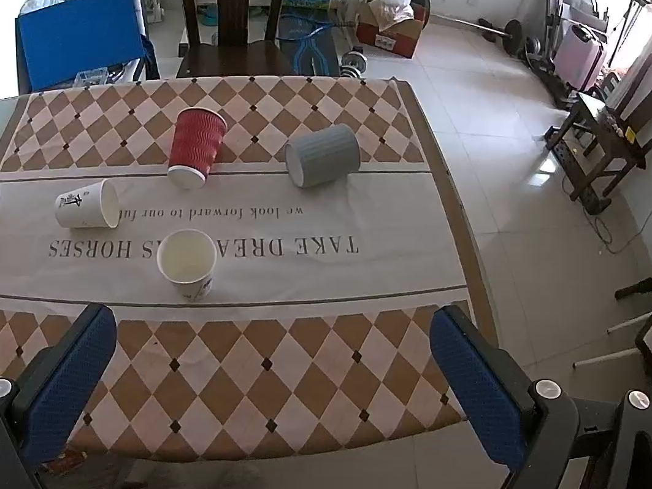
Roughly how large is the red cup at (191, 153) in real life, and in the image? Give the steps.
Real span ~ 13.4 cm
Edge pixels: (180, 187), (206, 109)
Span in pixels = sqrt((206 - 180)**2 + (187 - 109)**2) = 82 px
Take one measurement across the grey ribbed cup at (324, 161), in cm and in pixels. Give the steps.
Real span ~ 8.1 cm
Edge pixels: (315, 132), (330, 180)
Span in pixels = sqrt((330 - 315)**2 + (180 - 132)**2) = 50 px
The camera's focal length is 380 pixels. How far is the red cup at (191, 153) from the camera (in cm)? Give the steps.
Distance = focal length * real span / span in pixels = 380 * 13.4 / 82 = 62.1 cm
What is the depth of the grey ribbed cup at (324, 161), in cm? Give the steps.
Distance = focal length * real span / span in pixels = 380 * 8.1 / 50 = 61.6 cm
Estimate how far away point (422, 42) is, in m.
2.306
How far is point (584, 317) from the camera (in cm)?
122.8
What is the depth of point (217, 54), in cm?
140.3
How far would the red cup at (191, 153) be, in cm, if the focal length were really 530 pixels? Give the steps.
Distance = focal length * real span / span in pixels = 530 * 13.4 / 82 = 86.6 cm
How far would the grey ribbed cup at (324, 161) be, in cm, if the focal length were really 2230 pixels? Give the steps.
Distance = focal length * real span / span in pixels = 2230 * 8.1 / 50 = 361.3 cm
